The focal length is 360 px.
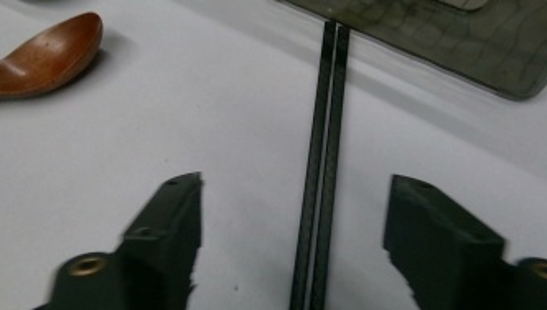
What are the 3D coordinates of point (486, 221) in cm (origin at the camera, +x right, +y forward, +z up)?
(7.8, 13.3, -2.5)

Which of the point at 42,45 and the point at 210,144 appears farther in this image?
the point at 42,45

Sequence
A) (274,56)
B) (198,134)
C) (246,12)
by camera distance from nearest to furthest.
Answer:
(198,134)
(274,56)
(246,12)

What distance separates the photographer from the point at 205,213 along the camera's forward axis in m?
0.143

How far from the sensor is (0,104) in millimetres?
183

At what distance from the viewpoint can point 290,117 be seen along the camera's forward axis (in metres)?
0.166

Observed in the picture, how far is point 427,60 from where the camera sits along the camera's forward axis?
176 mm

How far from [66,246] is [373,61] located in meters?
0.161

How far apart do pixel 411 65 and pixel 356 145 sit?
55 mm

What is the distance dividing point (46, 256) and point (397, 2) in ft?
0.603

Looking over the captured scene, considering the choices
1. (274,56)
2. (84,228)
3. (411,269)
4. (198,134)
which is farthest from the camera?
(274,56)

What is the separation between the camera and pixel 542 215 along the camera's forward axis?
13.3cm

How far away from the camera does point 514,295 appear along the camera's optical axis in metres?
0.062

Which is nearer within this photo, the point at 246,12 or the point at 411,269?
the point at 411,269

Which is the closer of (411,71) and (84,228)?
(84,228)

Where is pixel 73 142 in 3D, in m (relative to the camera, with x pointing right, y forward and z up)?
(-0.096, 0.167, 0.006)

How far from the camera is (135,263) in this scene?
64 mm

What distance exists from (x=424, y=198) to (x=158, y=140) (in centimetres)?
12.0

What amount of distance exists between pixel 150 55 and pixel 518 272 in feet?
0.612

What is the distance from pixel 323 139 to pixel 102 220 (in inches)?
3.90

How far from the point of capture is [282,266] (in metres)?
0.130

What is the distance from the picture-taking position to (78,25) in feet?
0.603

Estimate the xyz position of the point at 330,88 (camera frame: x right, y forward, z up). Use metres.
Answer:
(0.027, 0.173, 0.032)
